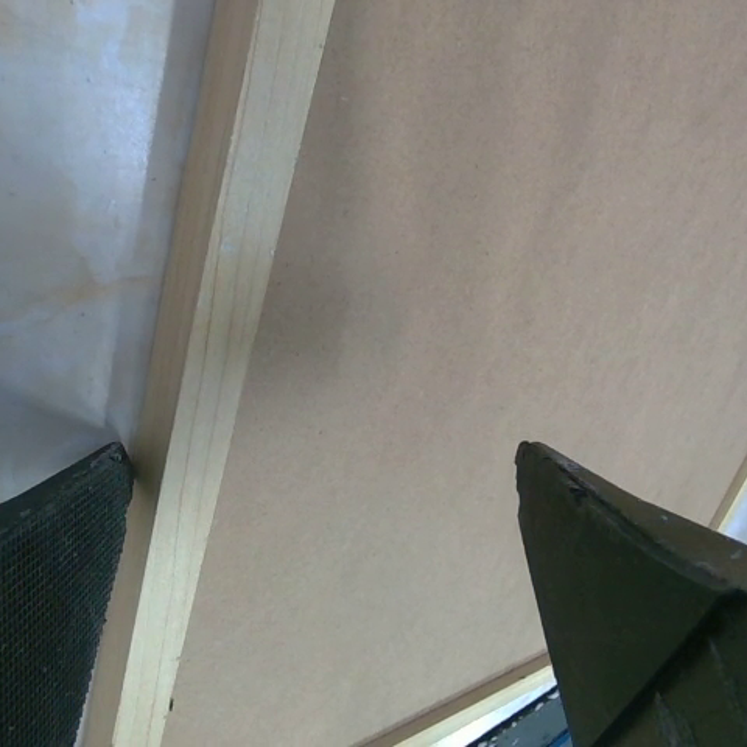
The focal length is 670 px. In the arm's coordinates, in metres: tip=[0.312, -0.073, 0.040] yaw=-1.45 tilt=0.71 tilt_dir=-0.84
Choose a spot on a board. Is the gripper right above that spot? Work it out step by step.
Board: pixel (554, 234)
Spot straight below the gripper: (271, 418)
Offset right in the image ≈ 0.099 m
Offset up in the image ≈ 0.031 m
Image right, in the arm's axes = (cos(yaw), sin(yaw)) = (cos(-1.45), sin(-1.45)) = (0.121, -0.993)
Image up, in the arm's axes = (-sin(yaw), cos(yaw)) = (0.993, 0.121)
Move = offset right · image right + offset up · image up = 0.099 · (0.121, -0.993) + 0.031 · (0.993, 0.121) = (0.043, -0.095) m
New position = tip + move = (0.312, -0.073) + (0.043, -0.095) = (0.355, -0.168) m
Length of the move = √(0.043² + (-0.095)²) = 0.104 m
Lined up (within 0.02 m)? 0.104 ≥ 0.02, so no
